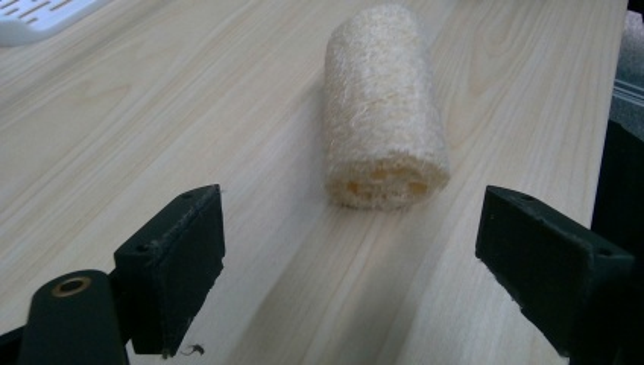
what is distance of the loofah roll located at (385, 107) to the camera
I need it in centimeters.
Roughly 11.7 centimeters from the viewpoint.
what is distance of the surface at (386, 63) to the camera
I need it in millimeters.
Depth: 126 millimeters.
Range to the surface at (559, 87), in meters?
Roughly 0.192 meters.
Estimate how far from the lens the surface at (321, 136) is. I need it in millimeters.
The camera is 168 millimeters from the surface at (321, 136).
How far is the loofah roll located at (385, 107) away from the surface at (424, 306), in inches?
My estimate is 3.1 inches.
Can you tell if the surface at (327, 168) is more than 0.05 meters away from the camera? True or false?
true
